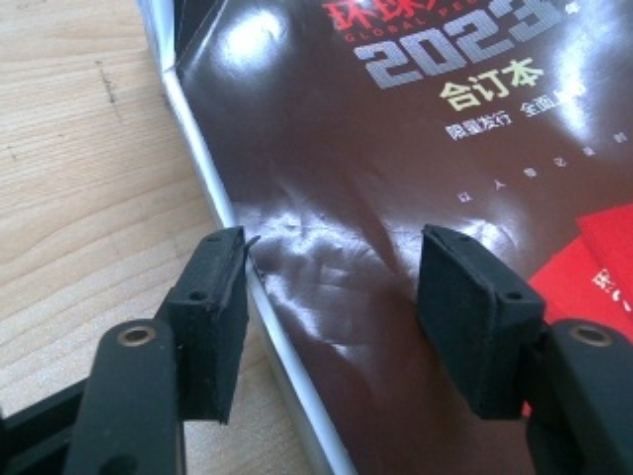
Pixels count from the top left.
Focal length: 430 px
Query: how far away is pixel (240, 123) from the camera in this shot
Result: 0.134m, roughly.
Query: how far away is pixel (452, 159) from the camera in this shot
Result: 0.137m, roughly.
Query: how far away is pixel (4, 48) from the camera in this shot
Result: 0.183m, roughly.
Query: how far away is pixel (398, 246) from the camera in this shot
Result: 0.116m, roughly.
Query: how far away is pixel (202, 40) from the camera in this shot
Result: 0.142m, roughly.
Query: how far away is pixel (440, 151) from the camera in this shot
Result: 0.138m, roughly.
